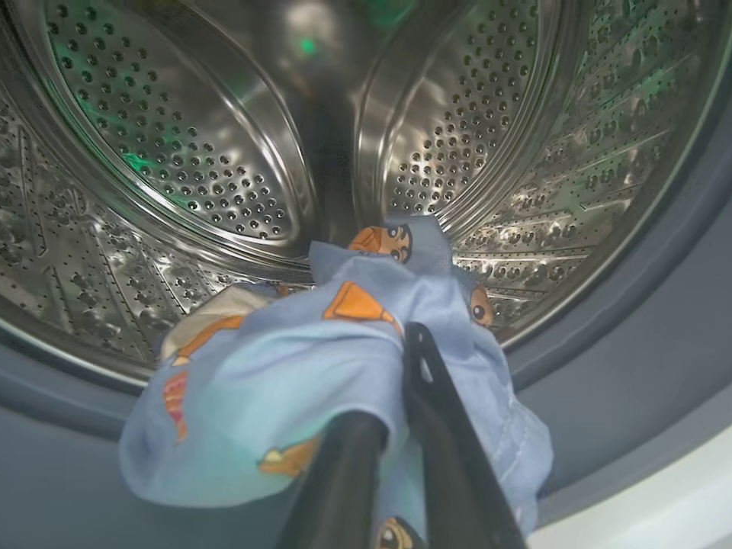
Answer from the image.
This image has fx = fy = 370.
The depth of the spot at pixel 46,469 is 141 mm.
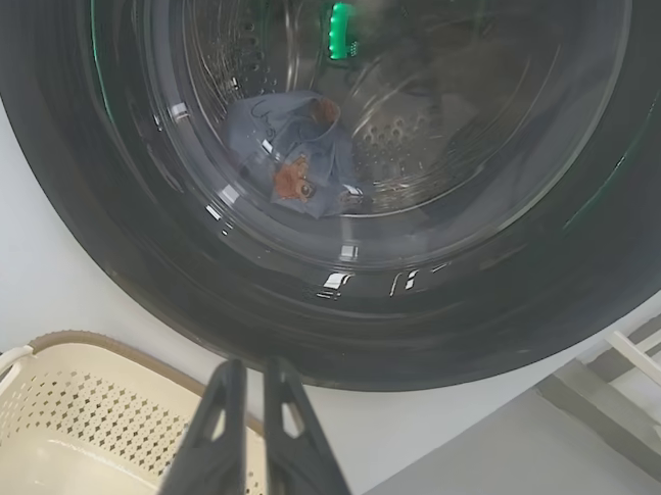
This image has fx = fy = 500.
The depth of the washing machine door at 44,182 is 355 mm.
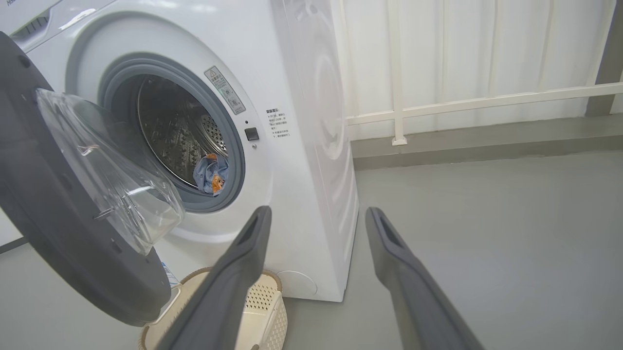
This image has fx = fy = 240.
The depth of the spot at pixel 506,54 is 992 mm.
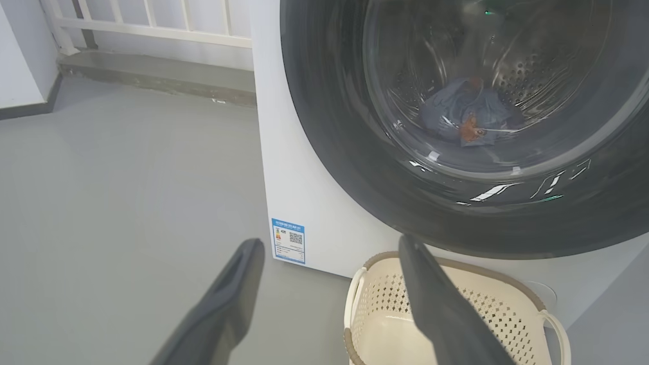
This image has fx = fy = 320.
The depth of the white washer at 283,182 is 553 mm.
